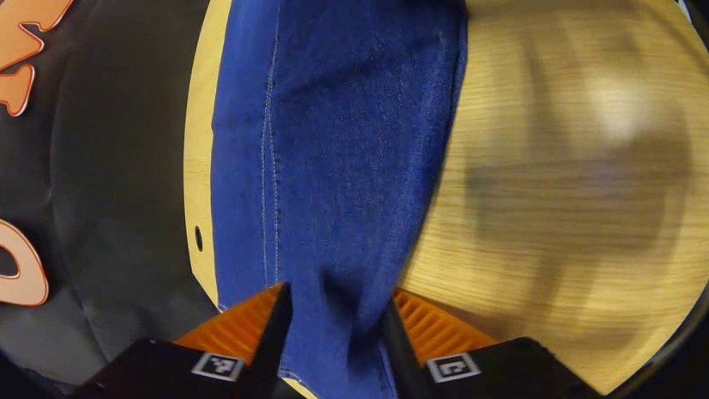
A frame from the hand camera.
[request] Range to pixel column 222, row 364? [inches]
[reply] Approximately 2.6 in.
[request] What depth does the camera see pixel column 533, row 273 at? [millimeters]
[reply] Depth: 97 mm.
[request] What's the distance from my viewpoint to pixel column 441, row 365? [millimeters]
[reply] Roughly 71 mm from the viewpoint.
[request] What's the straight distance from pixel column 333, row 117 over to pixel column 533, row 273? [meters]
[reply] About 0.147 m, straight-line.
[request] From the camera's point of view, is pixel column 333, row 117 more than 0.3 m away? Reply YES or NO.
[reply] NO
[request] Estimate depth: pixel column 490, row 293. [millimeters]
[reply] Maybe 112 mm.
